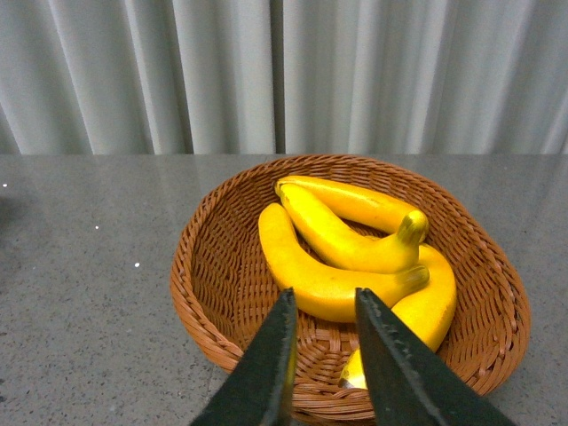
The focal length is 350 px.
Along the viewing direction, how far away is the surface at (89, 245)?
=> 40.5 centimetres
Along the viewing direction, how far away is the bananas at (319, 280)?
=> 27.7 centimetres
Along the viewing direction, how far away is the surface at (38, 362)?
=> 26.9 centimetres
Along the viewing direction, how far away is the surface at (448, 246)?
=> 32.9 centimetres
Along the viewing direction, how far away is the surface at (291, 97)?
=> 62.3 centimetres
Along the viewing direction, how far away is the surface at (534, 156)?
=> 64.0 centimetres
